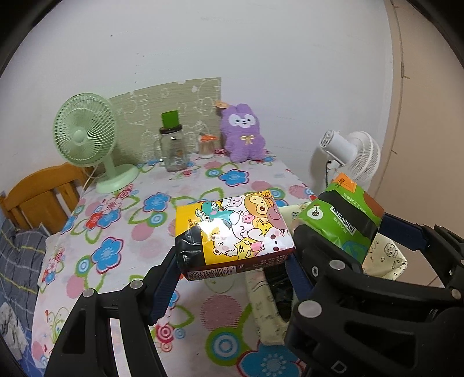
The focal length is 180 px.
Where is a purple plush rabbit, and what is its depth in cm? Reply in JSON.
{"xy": [245, 143], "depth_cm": 54.5}
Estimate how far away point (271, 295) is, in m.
0.140
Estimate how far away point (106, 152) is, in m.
0.390
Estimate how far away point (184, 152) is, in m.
0.528
